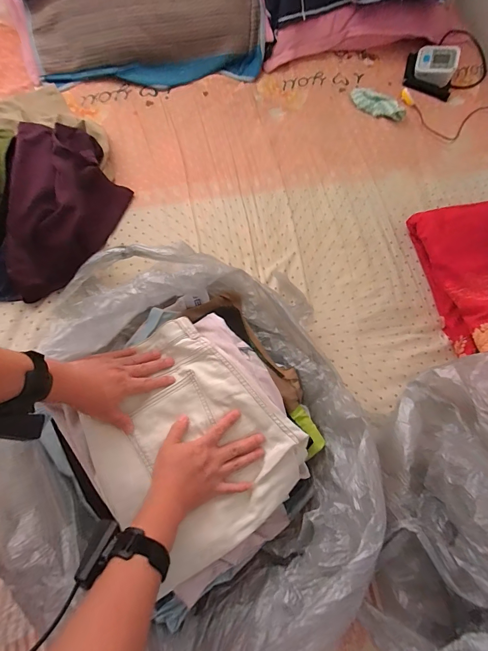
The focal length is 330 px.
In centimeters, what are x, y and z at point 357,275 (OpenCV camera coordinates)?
(27.2, -12.0, 78.8)

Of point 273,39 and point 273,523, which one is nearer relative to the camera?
point 273,523

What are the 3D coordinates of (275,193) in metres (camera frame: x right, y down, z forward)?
(0.081, -0.336, 0.839)

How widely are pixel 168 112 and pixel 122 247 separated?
19.62 inches

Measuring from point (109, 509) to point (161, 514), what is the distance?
107mm

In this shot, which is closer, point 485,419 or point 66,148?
point 485,419

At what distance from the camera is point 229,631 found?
0.490 m

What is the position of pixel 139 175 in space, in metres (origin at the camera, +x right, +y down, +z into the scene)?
(-0.277, -0.396, 0.870)

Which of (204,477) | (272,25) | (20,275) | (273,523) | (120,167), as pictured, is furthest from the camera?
(272,25)

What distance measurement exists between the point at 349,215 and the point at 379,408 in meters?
0.475

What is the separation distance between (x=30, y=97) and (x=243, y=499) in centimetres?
113.9

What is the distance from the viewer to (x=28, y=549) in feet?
1.523

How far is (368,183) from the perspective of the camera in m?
0.862

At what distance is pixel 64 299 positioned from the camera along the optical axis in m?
0.680

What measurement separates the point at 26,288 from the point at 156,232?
298 mm

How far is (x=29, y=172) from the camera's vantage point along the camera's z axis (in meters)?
0.672

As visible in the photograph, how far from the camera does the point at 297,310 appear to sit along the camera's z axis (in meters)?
0.700

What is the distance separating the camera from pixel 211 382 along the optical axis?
0.555 metres

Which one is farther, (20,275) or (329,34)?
(329,34)

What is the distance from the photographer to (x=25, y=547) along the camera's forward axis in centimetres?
46.3

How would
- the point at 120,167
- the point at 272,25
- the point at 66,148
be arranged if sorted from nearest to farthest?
the point at 66,148 < the point at 120,167 < the point at 272,25

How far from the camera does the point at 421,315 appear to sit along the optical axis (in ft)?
2.528

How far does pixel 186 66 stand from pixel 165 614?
1298 mm
